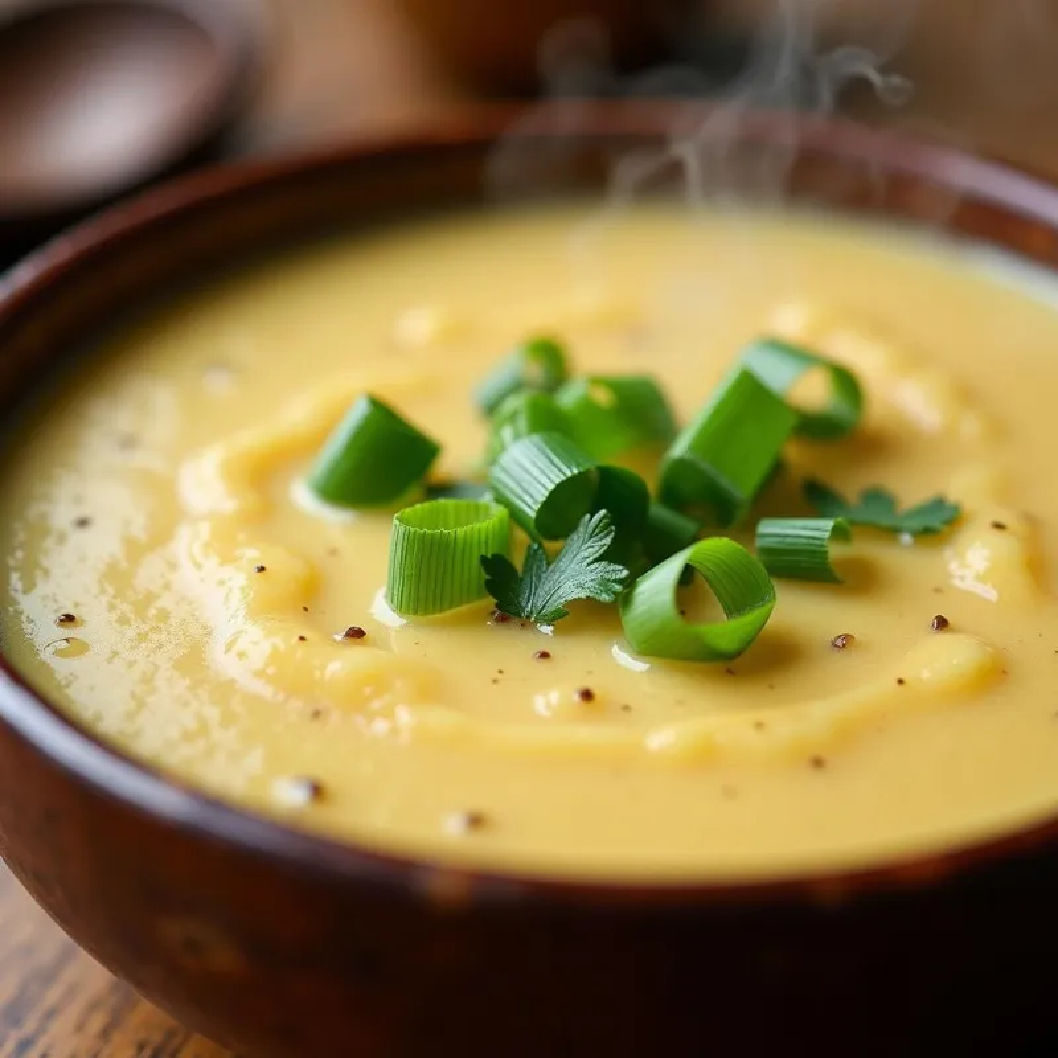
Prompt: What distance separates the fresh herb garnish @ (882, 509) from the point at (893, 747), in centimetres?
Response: ~4.6 centimetres

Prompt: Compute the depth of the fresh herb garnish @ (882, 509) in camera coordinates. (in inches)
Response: ~12.2 inches

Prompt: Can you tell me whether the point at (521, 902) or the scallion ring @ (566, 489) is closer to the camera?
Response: the point at (521, 902)

